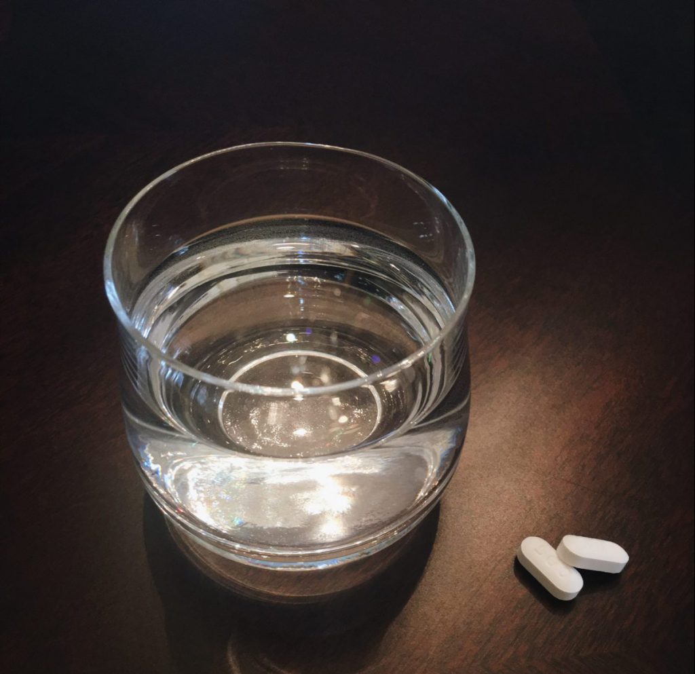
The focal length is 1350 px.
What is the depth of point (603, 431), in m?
0.35
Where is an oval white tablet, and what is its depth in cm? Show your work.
Location: (592, 554)
Edge pixels: (557, 547), (627, 561)
Size in pixels = sqrt((627 - 557)^2 + (561 - 547)^2) = 71 px
Actual size: about 1.6 cm
Depth = focal length * actual size / size in pixels = 1350 * 1.6 / 71 = 30.4 cm
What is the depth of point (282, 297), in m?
0.37
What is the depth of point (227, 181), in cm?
34.9
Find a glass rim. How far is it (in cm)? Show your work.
Location: (262, 388)
Edge pixels: (106, 283), (470, 288)
Size in pixels = sqrt((470 - 106)^2 + (288 - 283)^2) = 364 px
Actual size: about 7.6 cm
Depth = focal length * actual size / size in pixels = 1350 * 7.6 / 364 = 28.2 cm
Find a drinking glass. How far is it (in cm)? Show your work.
Location: (292, 351)
Edge pixels: (278, 142), (309, 569)
Size in pixels = sqrt((309 - 278)^2 + (569 - 142)^2) = 428 px
Actual size: about 10.6 cm
Depth = focal length * actual size / size in pixels = 1350 * 10.6 / 428 = 33.4 cm
